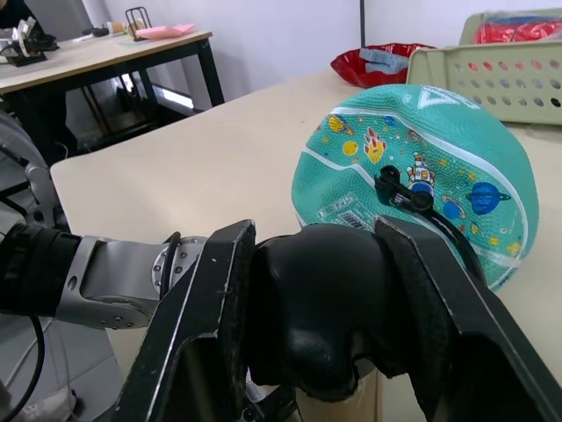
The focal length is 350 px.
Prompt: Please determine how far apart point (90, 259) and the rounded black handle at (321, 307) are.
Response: 8.5 in

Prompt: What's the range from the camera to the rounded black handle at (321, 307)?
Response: 2.7 in

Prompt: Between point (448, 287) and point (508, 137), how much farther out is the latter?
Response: 5.9 in

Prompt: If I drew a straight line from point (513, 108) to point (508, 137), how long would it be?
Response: 12.2 in

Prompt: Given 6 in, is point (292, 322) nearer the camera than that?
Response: yes

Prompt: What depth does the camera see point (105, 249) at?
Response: 9.5 in

